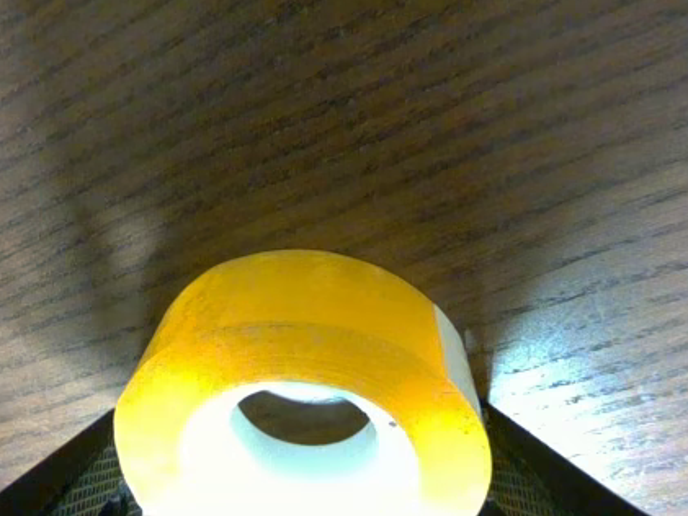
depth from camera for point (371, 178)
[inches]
I'd say 3.0 inches.
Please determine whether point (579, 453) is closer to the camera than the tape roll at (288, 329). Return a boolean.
false
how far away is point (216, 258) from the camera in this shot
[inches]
Around 3.2 inches.
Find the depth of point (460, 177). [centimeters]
7.5 centimeters, roughly.
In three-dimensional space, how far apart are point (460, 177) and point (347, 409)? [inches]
They're about 1.8 inches apart.
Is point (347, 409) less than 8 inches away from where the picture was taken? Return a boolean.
true
